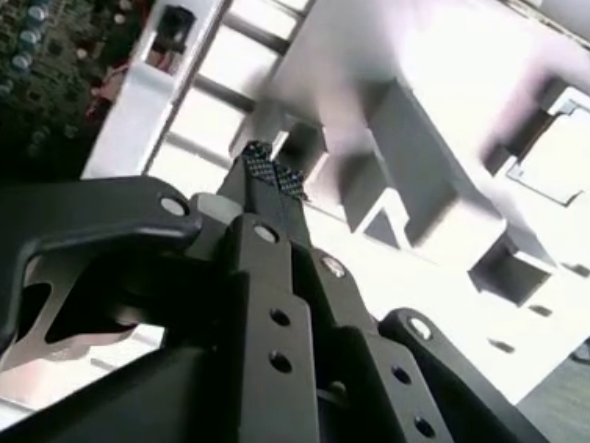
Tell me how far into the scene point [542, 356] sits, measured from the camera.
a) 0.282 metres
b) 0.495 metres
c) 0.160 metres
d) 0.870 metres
b
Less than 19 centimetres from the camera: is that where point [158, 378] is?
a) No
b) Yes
b
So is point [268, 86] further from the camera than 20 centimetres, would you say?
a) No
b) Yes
b
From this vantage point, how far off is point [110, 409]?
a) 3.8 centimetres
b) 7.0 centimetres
b
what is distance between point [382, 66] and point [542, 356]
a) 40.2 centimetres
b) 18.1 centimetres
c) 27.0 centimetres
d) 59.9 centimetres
c
